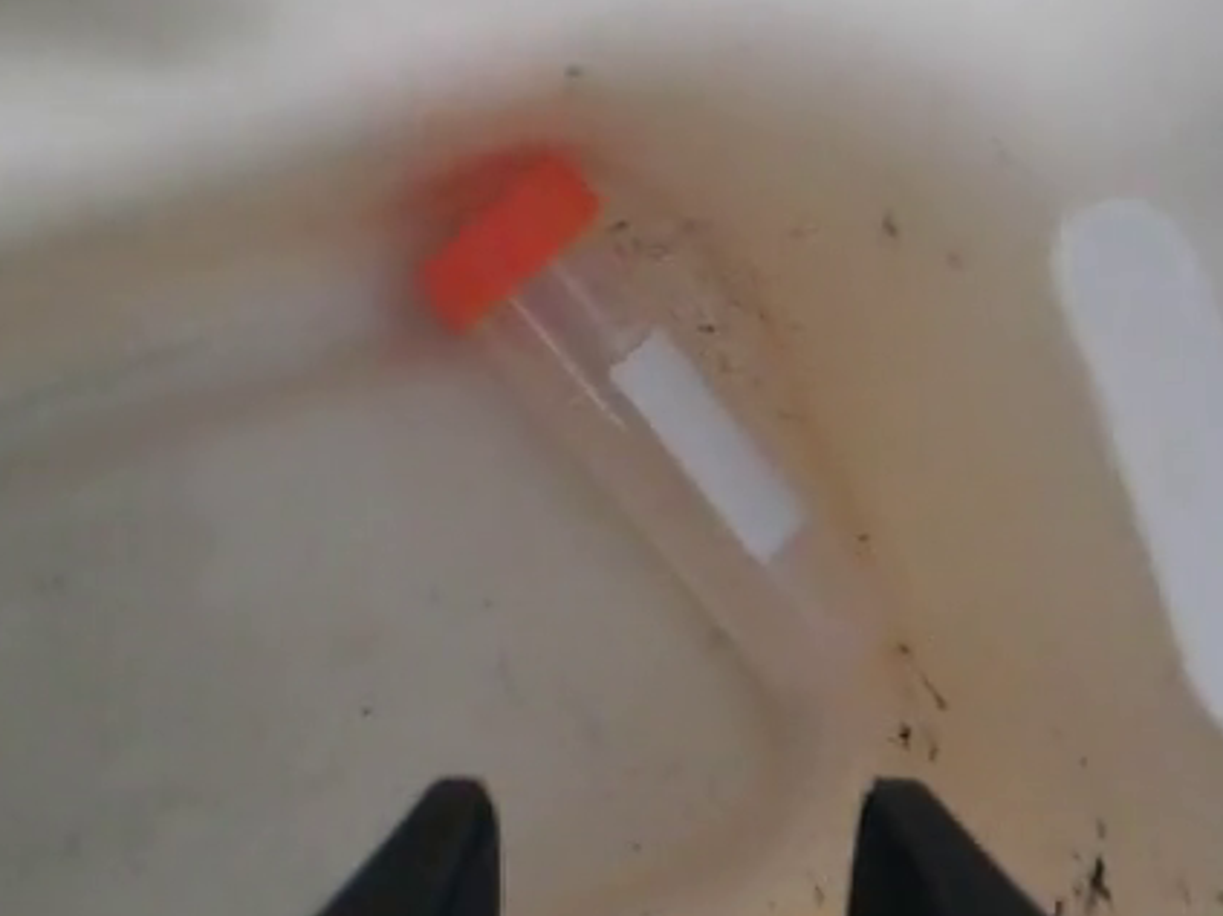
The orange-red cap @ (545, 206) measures 1.4 centimetres across.
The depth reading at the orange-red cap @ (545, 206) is 24.9 centimetres.
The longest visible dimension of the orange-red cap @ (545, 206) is 3.6 centimetres.
